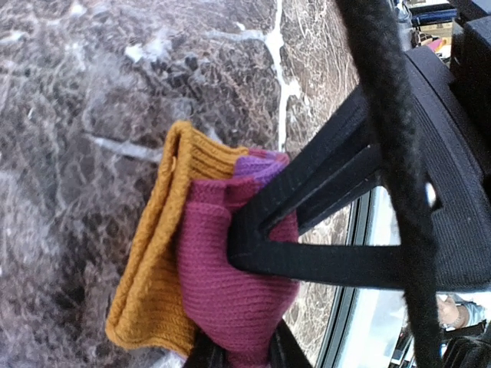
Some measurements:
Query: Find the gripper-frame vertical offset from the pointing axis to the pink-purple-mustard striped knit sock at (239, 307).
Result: 2.5 centimeters up.
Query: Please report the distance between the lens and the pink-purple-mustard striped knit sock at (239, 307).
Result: 6.9 centimeters.
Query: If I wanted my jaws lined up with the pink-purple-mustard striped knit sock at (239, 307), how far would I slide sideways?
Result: 0.2 centimeters left.
